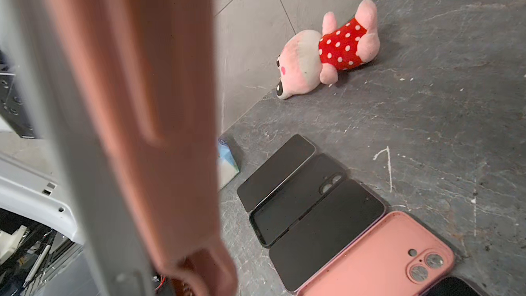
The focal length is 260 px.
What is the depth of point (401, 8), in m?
0.510
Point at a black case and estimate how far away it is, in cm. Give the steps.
Position in the image: (319, 175)
Opposite edges: (255, 233), (335, 161)
Size in the image = √((335 − 255)² + (233 − 161)²) = 108 px
Physical size ≈ 15.4 cm
Depth = focal length × physical size ÷ size in the image = 260 × 15.4 ÷ 108 = 37.1 cm
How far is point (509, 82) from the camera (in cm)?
30.4
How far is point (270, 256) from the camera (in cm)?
35.6
